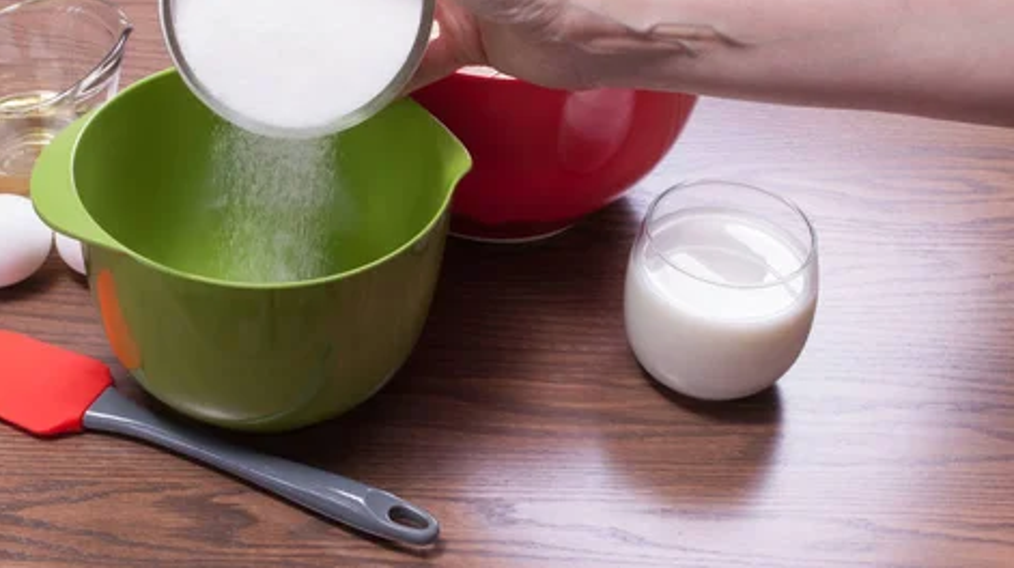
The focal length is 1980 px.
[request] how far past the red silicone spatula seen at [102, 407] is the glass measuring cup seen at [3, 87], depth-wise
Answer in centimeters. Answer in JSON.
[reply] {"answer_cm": 16.7}
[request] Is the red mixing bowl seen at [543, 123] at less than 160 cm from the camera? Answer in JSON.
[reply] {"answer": true}
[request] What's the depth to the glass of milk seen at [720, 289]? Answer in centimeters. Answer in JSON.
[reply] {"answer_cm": 92.2}
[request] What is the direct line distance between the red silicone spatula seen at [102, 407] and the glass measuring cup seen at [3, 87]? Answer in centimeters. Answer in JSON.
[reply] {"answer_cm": 24.4}
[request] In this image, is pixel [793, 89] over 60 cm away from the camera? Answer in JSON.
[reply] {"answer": true}
